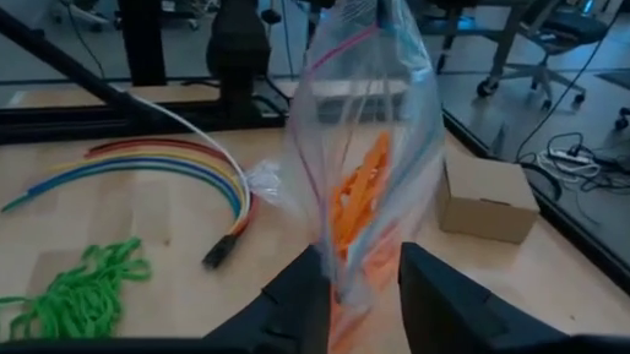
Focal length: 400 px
For the quickest grab of the black plug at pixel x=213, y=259, should the gripper parked at the right or left edge of the picture be used?
left
Would an arrow drawn from the gripper pointing toward the black plug aim to the right or left?
left
